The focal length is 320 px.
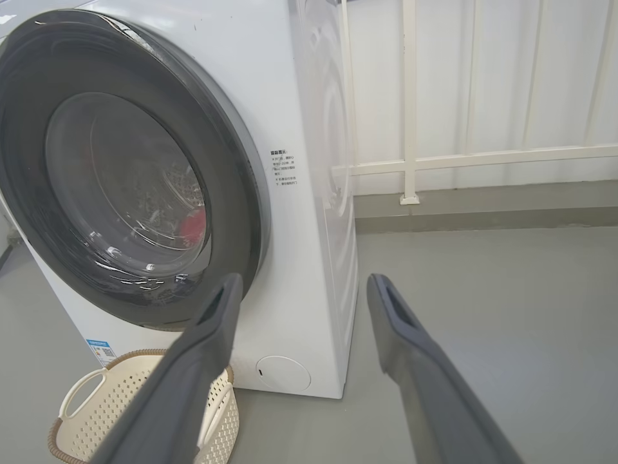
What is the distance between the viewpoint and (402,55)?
985 mm

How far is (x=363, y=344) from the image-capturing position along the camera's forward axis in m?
0.716

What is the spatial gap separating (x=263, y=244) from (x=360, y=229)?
79.3cm

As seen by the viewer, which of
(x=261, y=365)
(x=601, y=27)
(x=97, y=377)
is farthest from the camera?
(x=601, y=27)

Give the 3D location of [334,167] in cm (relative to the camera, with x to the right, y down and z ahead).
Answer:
(4.1, -10.5, 51.9)

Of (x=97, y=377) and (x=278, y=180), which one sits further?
(x=97, y=377)

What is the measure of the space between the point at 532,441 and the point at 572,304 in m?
0.395

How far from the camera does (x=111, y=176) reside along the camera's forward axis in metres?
0.523

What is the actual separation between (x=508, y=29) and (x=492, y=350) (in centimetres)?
90.0

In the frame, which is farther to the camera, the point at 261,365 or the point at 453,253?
the point at 453,253

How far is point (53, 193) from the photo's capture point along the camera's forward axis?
1.639ft

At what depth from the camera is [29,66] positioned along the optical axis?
361 mm

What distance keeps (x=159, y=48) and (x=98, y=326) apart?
570 millimetres

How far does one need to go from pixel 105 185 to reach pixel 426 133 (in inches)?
38.73

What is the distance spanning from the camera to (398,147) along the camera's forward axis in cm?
112.1

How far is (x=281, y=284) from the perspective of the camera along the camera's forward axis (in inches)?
18.72

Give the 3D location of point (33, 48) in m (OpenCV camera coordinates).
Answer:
(-0.328, -0.219, 0.346)

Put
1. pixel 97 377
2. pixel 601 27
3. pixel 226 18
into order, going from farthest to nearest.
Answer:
pixel 601 27
pixel 97 377
pixel 226 18

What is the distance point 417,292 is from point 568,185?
0.781 meters

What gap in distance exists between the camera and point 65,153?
1.567 ft

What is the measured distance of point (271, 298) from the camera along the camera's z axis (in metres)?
0.492

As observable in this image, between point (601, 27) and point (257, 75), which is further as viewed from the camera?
point (601, 27)

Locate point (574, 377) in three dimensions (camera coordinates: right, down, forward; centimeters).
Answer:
(47.8, 26.2, 57.7)
